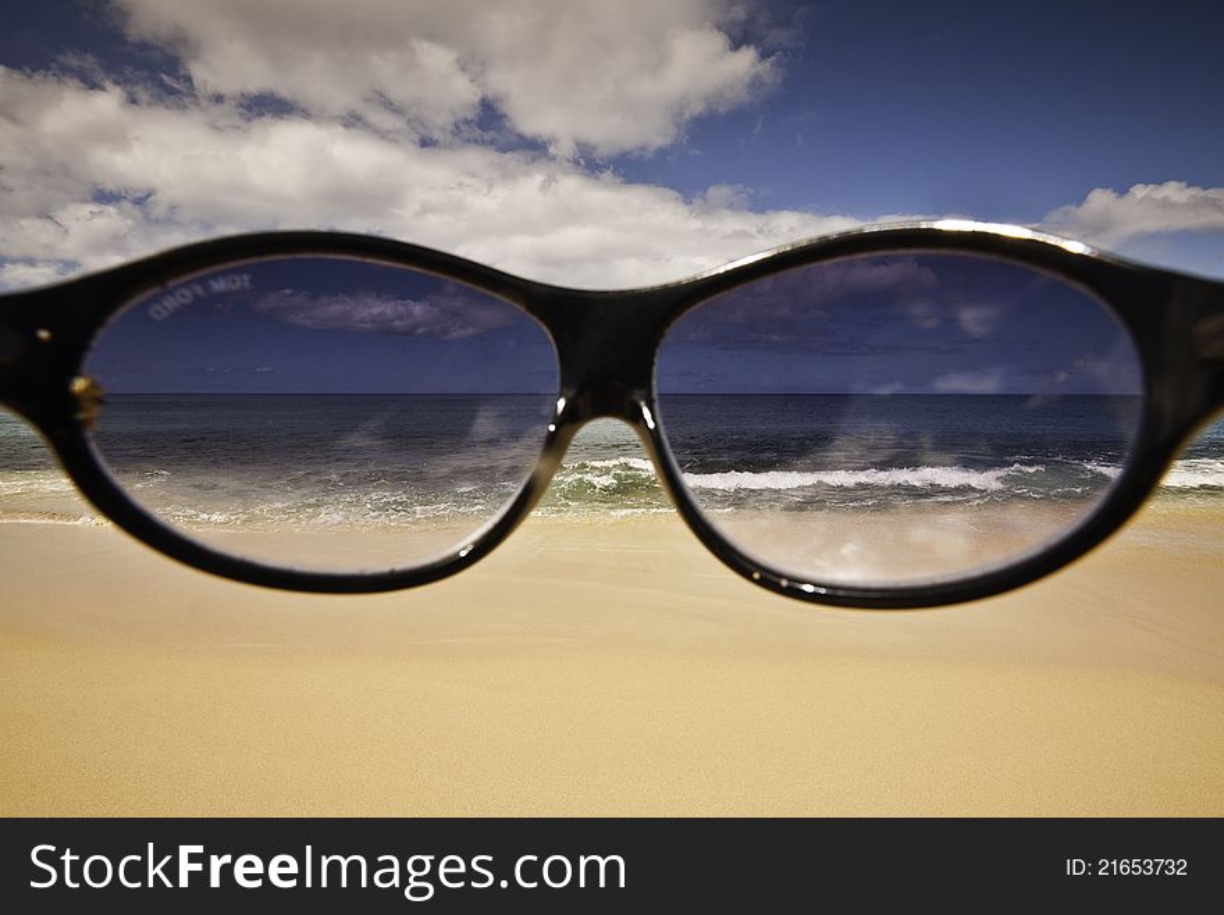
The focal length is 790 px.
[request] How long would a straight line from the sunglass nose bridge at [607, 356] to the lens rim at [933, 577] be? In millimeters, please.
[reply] Roughly 47 millimeters
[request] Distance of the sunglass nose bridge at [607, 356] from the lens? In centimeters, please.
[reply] Roughly 9.3 centimeters
